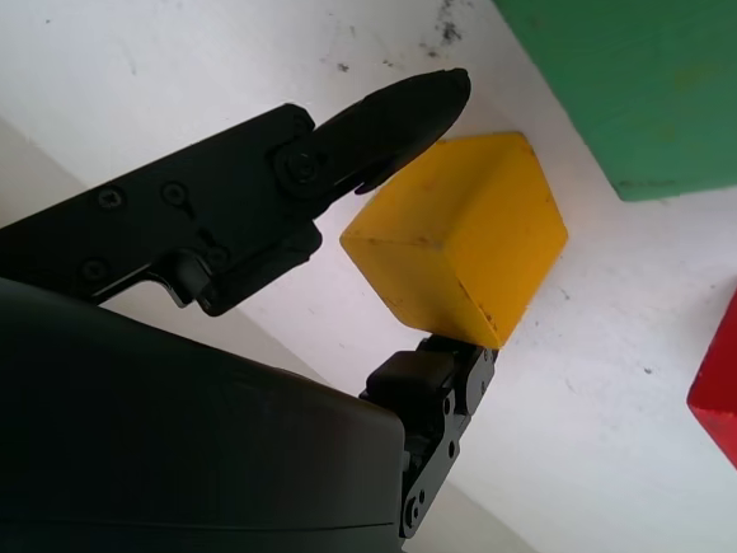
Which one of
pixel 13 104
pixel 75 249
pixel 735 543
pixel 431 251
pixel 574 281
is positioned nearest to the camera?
pixel 75 249

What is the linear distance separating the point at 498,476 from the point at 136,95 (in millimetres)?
470

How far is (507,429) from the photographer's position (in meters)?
0.38

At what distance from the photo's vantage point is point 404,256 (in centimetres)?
15.3

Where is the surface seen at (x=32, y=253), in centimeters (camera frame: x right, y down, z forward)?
(-4.5, -0.3, 6.7)

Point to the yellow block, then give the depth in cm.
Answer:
[458,256], 14.1 cm

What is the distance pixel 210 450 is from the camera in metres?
0.06

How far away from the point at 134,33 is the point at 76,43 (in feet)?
0.28

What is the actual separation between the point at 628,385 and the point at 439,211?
0.15 meters

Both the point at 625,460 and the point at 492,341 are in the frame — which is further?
the point at 625,460

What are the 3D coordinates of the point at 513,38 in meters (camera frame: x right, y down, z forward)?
(0.039, -0.063, 0.134)

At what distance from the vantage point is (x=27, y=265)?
2.61 inches

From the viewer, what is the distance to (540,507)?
506 millimetres

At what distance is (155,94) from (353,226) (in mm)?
199

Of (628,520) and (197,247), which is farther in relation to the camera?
(628,520)

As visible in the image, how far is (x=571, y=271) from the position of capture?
19.3cm

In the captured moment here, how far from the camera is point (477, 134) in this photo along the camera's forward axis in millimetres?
168

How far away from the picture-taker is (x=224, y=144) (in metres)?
0.08
